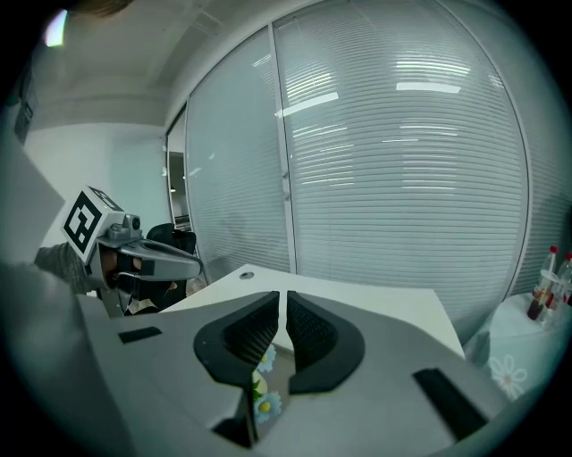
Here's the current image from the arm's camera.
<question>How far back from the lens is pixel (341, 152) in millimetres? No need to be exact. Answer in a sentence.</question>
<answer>It's 452 millimeters away.</answer>
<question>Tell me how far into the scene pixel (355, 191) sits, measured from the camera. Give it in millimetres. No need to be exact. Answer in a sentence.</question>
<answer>I'd say 461 millimeters.</answer>
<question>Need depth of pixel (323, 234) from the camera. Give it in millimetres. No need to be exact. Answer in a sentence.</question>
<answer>The camera is 563 millimeters from pixel (323, 234).</answer>
